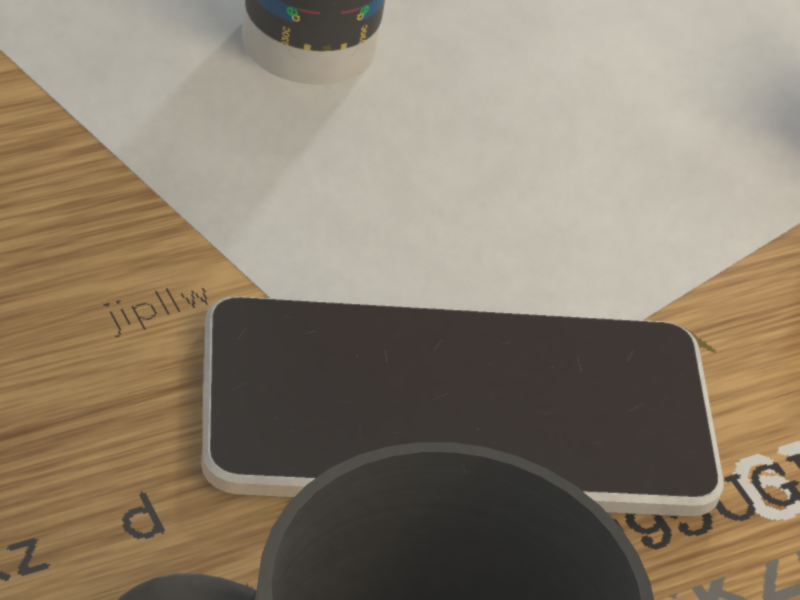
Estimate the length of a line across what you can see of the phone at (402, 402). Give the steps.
Actual size ≈ 15.4 cm
Edge pixels: (203, 393), (711, 418)
Size in pixels = √((711 - 203)² + (418 - 393)²) = 509 px
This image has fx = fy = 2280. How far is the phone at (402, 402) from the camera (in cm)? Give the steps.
Distance from the camera = focal length · actual size / size in pixels = 2280 · 15.4 / 509 = 69.0 cm
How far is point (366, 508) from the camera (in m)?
0.538
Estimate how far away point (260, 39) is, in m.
0.784
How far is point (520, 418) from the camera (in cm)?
68.2
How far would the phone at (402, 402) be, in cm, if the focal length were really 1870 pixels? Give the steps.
Distance from the camera = focal length · actual size / size in pixels = 1870 · 15.4 / 509 = 56.6 cm
